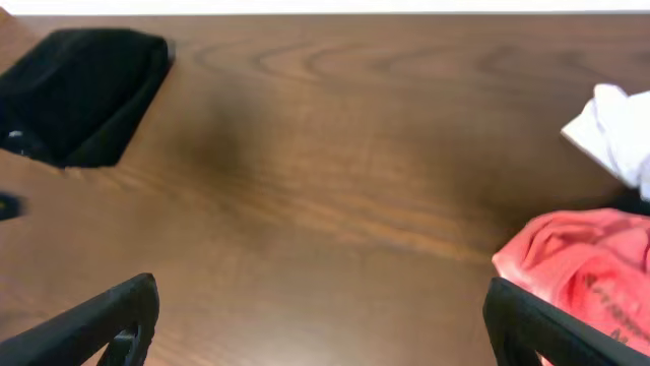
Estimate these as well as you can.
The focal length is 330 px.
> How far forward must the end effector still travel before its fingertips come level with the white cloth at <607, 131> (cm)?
25.6 centimetres
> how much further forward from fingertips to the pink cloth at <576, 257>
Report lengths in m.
0.147 metres
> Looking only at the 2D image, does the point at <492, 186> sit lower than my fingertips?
no
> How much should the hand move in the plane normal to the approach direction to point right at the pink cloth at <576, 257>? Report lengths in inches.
right: 8.2 inches, down: 3.8 inches
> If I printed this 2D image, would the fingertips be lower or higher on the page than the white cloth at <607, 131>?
lower
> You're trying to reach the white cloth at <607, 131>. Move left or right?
right
